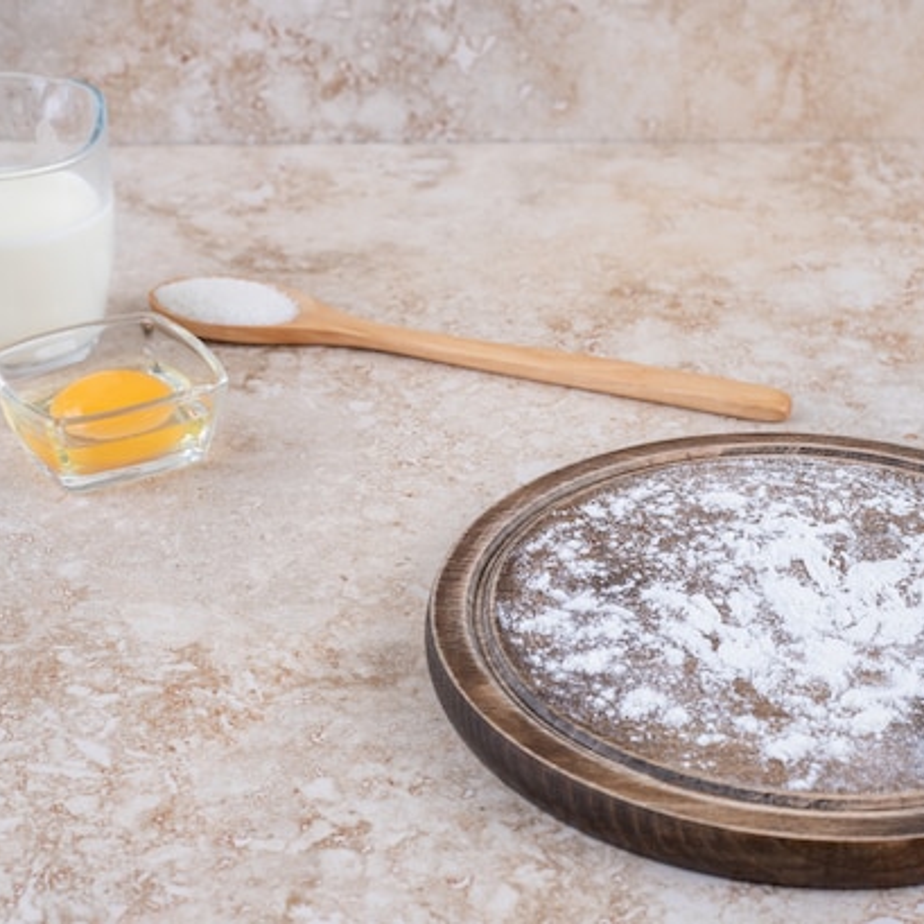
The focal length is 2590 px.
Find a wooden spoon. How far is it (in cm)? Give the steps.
Location: (520, 362)
Edge pixels: (150, 294), (787, 407)
Span in pixels = √((787 - 150)² + (407 - 294)²) = 647 px
Actual span ≈ 30.0 cm
Distance from the camera = focal length · actual span / span in pixels = 2590 · 30.0 / 647 = 120.1 cm
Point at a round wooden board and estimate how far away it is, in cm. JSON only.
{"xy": [807, 807], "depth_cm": 86.2}
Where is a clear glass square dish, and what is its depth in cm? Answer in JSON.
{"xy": [111, 398], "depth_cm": 108.2}
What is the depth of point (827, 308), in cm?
125.3
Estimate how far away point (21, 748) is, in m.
0.922
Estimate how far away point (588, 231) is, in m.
1.349
